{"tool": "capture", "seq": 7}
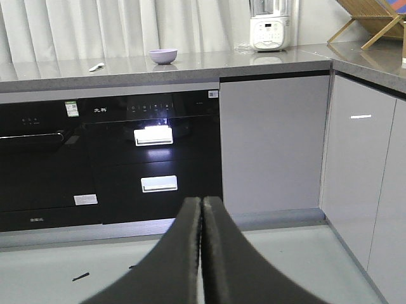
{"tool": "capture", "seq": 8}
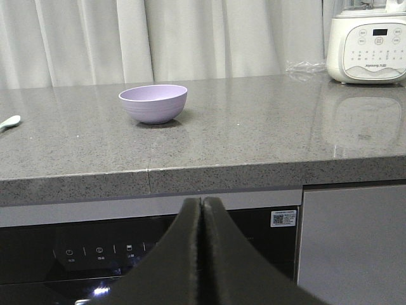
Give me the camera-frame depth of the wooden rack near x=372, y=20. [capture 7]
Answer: ~1.56 metres
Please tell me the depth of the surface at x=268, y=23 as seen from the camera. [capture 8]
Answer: ~0.98 metres
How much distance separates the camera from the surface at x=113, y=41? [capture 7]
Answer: ~1.83 metres
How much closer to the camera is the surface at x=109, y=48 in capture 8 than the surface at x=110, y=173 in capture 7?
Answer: 0.45 metres
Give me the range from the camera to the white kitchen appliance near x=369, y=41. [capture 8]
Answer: ~0.76 metres
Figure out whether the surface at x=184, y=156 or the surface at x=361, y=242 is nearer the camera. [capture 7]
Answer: the surface at x=361, y=242
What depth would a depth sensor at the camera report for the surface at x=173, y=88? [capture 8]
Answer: ~0.66 metres
